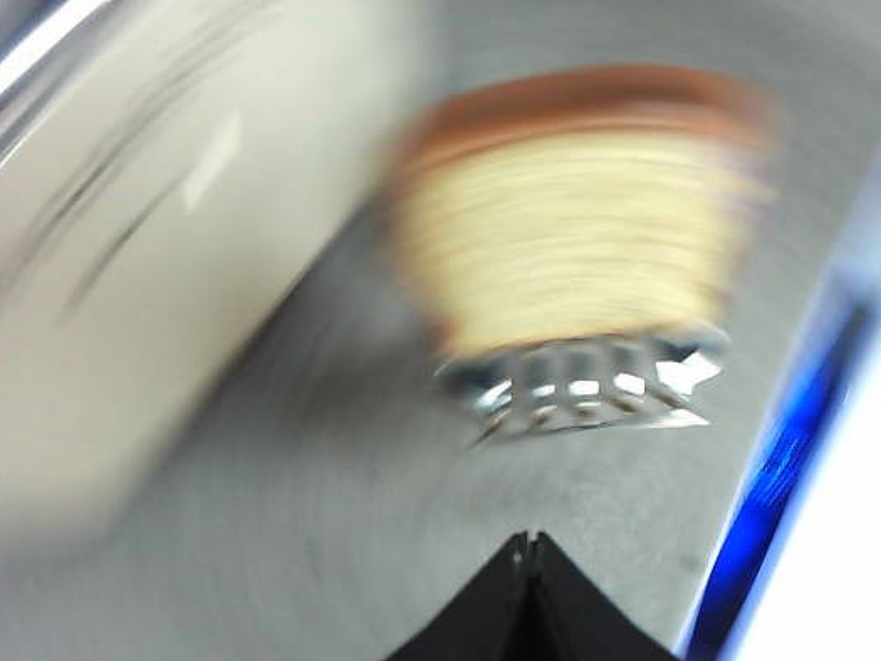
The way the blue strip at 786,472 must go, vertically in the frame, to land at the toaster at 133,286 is up.
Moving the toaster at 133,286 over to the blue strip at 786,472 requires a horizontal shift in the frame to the right.
